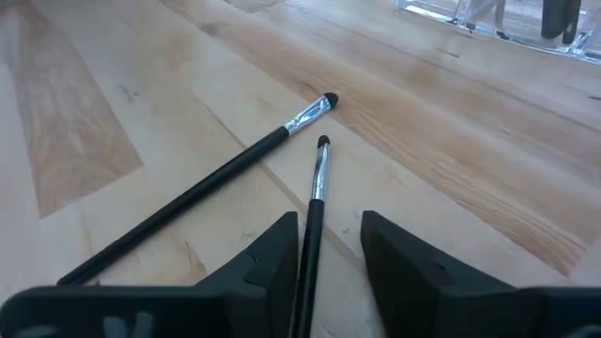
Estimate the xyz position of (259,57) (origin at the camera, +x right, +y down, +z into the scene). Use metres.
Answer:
(-0.027, -0.073, 0.199)

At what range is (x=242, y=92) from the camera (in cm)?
17.7

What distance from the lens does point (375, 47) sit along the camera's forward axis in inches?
7.75

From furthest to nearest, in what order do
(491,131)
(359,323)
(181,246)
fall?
1. (491,131)
2. (181,246)
3. (359,323)

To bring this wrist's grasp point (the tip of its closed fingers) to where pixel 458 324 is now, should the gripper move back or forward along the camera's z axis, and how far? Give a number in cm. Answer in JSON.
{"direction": "back", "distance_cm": 5.7}

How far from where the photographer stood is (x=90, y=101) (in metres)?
0.183

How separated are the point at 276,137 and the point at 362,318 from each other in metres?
0.086

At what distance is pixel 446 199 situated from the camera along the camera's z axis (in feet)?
0.384

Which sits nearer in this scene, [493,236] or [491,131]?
[493,236]

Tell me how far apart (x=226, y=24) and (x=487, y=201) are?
0.702ft

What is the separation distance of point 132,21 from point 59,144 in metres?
0.141

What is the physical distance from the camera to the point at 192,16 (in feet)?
0.818

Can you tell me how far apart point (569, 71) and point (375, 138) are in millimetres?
119

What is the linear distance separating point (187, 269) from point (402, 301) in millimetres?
76

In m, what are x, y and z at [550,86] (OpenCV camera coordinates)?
(0.129, -0.043, 0.157)

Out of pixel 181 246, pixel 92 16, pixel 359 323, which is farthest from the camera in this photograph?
pixel 92 16

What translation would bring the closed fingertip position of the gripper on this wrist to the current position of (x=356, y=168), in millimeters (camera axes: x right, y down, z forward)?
(14, -19, 26)

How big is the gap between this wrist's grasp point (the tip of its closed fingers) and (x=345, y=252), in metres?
0.013

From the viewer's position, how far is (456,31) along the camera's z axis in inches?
7.98

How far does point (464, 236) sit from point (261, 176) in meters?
0.084

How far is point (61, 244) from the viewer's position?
0.400ft

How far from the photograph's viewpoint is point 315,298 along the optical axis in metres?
0.101

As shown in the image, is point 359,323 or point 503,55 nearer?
point 359,323

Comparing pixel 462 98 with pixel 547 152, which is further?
pixel 462 98

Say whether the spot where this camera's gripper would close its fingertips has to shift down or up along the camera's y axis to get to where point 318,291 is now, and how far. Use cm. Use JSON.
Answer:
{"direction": "down", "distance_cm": 2.2}

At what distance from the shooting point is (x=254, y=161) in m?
0.142

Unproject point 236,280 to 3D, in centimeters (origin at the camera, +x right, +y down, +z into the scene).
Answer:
(-1.3, 2.2, 6.1)
